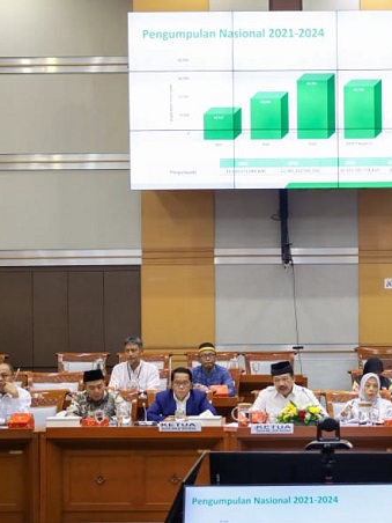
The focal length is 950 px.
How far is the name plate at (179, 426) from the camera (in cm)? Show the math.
Edge pixels: (157, 426), (201, 426)
Real size ≈ 34.7 cm
Apparent size = 201 - 157 = 44 px
Depth = focal length × real size / apparent size = 950 × 34.7 / 44 = 749.2 cm
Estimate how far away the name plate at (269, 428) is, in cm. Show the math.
Edge pixels: (249, 428), (294, 428)
Real size ≈ 34.5 cm
Apparent size = 294 - 249 = 45 px
Depth = focal length × real size / apparent size = 950 × 34.5 / 45 = 728.3 cm
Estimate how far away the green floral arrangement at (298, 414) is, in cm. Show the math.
Edge pixels: (280, 412), (326, 415)
Real size ≈ 37.1 cm
Apparent size = √((326 - 280)² + (415 - 412)²) = 46 px
Depth = focal length × real size / apparent size = 950 × 37.1 / 46 = 766.2 cm
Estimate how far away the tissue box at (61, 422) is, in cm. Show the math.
Edge pixels: (46, 421), (80, 421)
Real size ≈ 27.0 cm
Apparent size = 80 - 46 = 34 px
Depth = focal length × real size / apparent size = 950 × 27.0 / 34 = 754.4 cm
